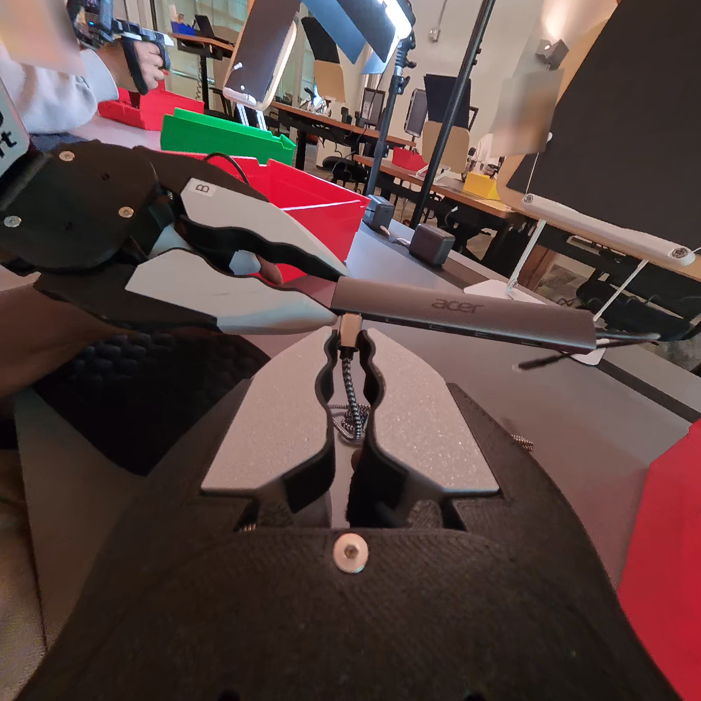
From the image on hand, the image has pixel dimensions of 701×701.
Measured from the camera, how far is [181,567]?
0.157 feet

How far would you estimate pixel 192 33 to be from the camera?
3.361 metres

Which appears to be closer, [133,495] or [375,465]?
[375,465]

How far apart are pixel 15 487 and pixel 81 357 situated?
0.085m

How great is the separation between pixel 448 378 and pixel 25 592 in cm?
32.4

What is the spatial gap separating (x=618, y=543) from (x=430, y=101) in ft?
7.015

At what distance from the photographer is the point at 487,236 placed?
10.120 ft

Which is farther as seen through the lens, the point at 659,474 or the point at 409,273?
the point at 409,273

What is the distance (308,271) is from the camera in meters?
0.164

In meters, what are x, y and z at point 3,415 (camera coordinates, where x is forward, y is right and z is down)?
(0.196, -0.231, 0.043)

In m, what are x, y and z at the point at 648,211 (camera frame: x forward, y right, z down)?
(0.365, 0.370, -0.172)

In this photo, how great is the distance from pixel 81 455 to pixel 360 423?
16.9cm

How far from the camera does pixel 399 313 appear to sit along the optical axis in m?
0.142

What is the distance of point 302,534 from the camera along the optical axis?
52mm

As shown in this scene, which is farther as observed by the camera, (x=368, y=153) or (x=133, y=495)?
(x=368, y=153)

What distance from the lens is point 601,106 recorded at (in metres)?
0.389

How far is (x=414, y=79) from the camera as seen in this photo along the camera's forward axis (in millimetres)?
4459

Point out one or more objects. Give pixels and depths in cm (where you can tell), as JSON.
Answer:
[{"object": "green plastic bin", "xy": [223, 136], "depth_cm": 66.4}, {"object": "braided cable", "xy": [351, 398]}, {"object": "hub", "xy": [463, 311], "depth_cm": 14.2}, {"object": "silver plug", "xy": [349, 326], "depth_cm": 13.8}]
